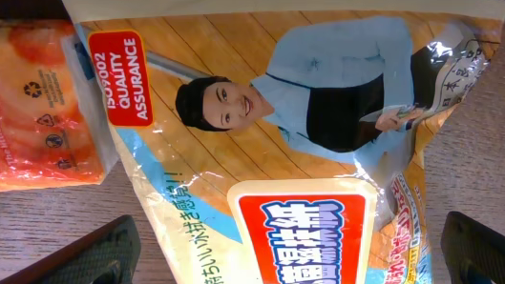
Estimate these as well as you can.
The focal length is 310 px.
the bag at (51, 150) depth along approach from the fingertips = 0.5 in
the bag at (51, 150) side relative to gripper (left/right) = left
